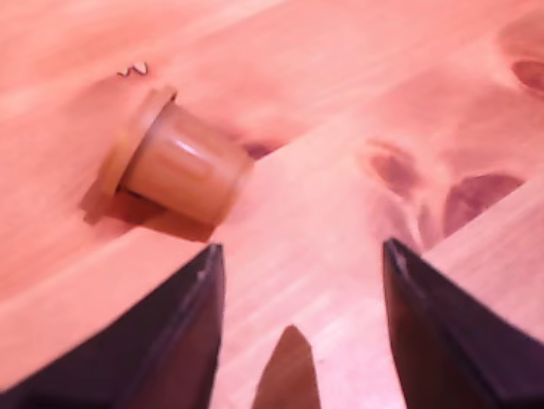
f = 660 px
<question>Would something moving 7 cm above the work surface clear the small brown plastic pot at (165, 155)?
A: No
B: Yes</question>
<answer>B</answer>
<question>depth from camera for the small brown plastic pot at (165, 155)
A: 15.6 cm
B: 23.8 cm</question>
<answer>A</answer>
